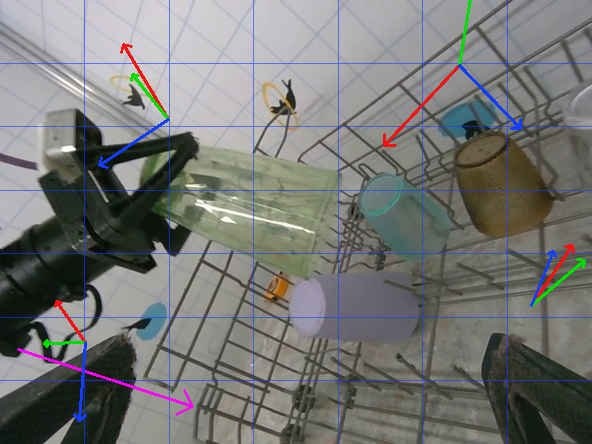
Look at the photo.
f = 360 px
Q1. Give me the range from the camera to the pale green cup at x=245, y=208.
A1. It's roughly 234 mm from the lens.

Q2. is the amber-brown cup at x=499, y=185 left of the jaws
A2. Nope

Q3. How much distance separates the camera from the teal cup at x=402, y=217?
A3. About 386 mm from the camera.

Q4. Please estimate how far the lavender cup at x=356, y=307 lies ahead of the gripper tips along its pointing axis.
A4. About 218 mm.

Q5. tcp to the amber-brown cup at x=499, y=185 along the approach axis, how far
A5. About 227 mm along the axis.

